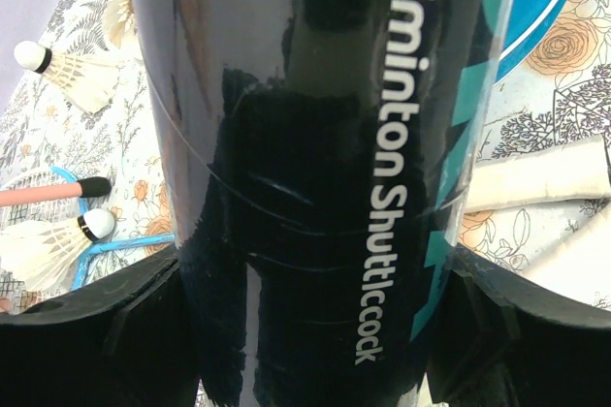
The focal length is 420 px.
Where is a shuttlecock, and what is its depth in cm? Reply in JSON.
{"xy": [41, 246], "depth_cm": 34.8}
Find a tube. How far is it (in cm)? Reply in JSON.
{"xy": [317, 43], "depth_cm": 5.7}
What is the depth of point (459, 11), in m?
0.06
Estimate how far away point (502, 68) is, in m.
0.24
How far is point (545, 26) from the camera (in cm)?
23.7
